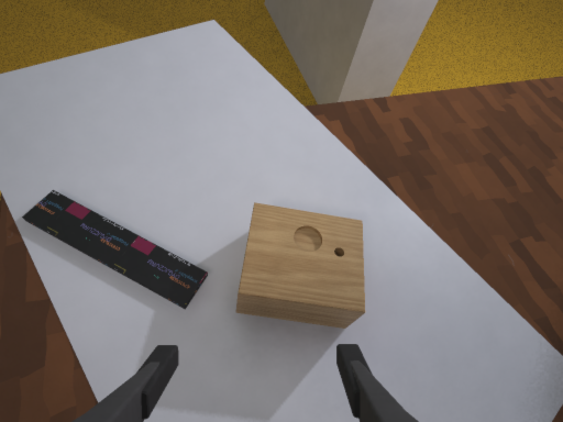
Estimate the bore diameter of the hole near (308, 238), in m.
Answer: approx. 0.019 m
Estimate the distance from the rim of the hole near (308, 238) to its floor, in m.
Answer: approx. 0.003 m
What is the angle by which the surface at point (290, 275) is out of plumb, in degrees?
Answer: approx. 90 deg
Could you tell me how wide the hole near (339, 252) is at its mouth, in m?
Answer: approx. 0.006 m
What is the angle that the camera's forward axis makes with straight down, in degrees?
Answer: approx. 33 deg
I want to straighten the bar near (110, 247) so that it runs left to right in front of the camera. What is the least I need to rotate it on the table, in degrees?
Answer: approx. 26 deg
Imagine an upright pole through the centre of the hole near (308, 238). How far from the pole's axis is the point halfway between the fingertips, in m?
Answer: approx. 0.082 m
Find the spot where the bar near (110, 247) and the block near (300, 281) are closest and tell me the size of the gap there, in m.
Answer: approx. 0.023 m
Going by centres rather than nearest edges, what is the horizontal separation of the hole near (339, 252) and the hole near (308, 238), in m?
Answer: approx. 0.021 m
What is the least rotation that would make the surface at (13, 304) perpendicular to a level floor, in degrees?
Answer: approx. 90 deg
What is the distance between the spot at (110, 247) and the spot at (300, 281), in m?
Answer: approx. 0.131 m
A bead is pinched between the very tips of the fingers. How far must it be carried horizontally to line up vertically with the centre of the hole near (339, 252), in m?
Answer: approx. 0.085 m
